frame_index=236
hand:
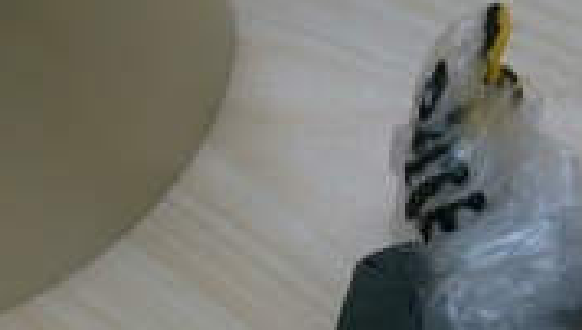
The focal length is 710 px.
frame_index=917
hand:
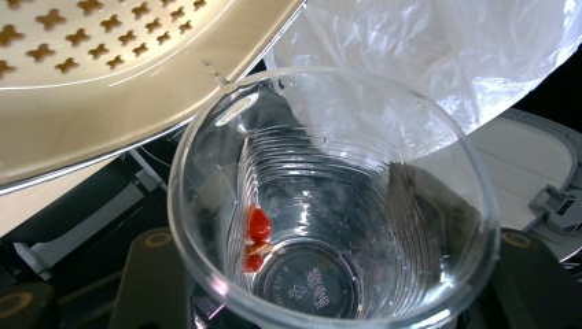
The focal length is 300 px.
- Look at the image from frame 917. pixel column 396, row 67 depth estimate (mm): 192
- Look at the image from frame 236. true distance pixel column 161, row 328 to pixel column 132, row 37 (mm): 54
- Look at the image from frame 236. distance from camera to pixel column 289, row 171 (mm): 155
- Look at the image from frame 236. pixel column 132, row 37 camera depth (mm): 139
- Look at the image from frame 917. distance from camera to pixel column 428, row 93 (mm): 186
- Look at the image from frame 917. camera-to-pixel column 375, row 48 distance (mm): 192
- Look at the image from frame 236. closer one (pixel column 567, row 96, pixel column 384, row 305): pixel column 384, row 305
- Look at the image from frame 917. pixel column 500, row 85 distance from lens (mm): 173
